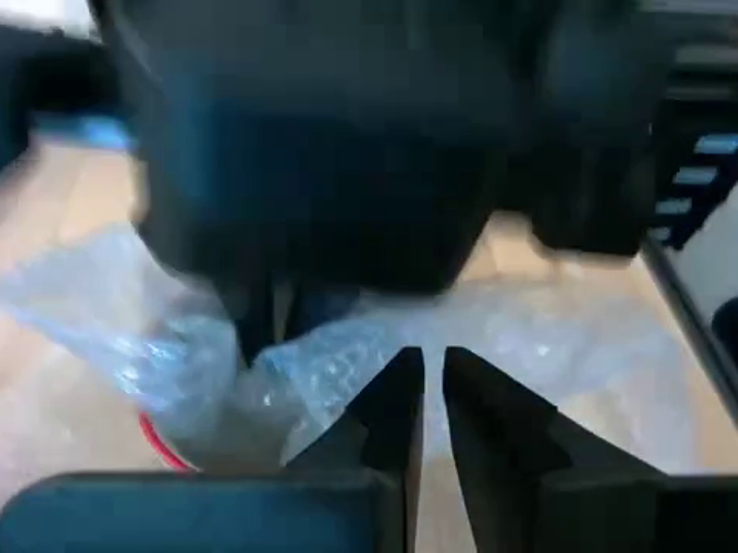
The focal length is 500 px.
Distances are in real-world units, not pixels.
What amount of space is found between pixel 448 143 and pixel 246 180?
25 mm

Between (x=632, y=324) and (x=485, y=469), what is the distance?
0.820ft

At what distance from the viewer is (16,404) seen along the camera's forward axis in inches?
9.36

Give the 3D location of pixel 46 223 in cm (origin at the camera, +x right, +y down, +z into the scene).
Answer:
(-19.4, -3.2, 30.7)

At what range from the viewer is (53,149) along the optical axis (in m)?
0.348

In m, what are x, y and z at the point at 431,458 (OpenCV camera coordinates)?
(0.030, 0.087, 0.234)

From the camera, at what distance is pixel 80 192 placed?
0.324 metres

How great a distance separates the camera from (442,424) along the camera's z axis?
0.791 ft

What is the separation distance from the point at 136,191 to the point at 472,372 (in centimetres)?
30.4

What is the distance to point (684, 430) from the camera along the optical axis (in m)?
0.250

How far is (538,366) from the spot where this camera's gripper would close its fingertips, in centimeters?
16.7

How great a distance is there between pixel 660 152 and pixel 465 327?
0.360 m

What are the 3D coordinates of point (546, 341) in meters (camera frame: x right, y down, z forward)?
(0.095, 0.035, 0.263)

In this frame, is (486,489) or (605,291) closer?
(486,489)

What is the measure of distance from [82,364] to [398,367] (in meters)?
0.221

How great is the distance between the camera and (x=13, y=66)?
10.1cm

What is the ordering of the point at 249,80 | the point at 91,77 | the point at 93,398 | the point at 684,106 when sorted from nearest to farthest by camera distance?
the point at 249,80, the point at 91,77, the point at 93,398, the point at 684,106

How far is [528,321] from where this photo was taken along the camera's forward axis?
0.268 meters

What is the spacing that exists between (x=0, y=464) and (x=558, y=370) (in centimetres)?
26.5

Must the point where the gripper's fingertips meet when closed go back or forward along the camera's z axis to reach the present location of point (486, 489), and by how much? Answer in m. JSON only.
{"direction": "back", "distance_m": 0.035}

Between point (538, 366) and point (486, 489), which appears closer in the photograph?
point (486, 489)

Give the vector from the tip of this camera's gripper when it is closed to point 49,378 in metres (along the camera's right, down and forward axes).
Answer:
(-0.170, 0.030, 0.138)

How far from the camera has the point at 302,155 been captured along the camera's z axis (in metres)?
0.060

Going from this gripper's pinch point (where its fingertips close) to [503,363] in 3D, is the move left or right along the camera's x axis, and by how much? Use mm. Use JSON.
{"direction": "right", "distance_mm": 54}

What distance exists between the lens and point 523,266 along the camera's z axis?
311 millimetres

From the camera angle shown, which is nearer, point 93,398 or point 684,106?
point 93,398

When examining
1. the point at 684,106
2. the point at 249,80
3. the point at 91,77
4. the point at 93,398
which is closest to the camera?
the point at 249,80
